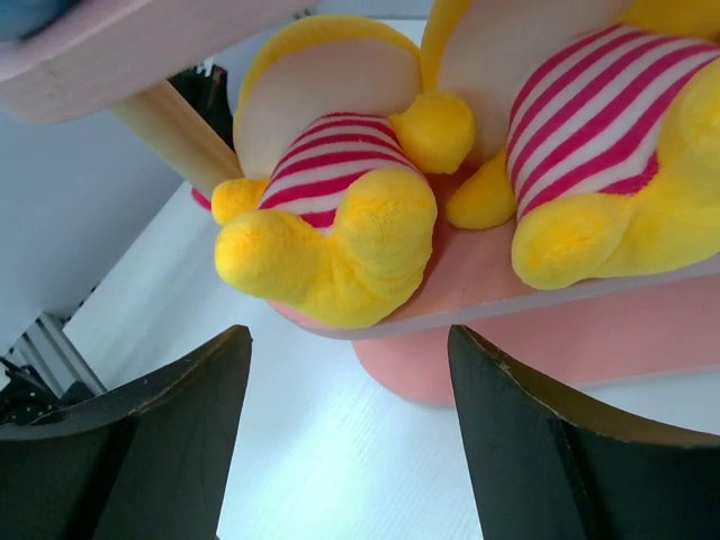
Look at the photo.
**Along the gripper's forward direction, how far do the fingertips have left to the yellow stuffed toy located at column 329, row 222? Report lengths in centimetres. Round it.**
5 cm.

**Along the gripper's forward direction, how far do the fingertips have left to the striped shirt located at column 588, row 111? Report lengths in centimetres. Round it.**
6 cm.

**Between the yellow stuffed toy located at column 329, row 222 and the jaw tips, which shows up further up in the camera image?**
The yellow stuffed toy located at column 329, row 222.

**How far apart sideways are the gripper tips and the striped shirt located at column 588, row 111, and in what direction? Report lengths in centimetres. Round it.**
8 cm to the right.

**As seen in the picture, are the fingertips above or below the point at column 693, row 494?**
Above.

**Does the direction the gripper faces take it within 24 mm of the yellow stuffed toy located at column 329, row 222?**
Yes.

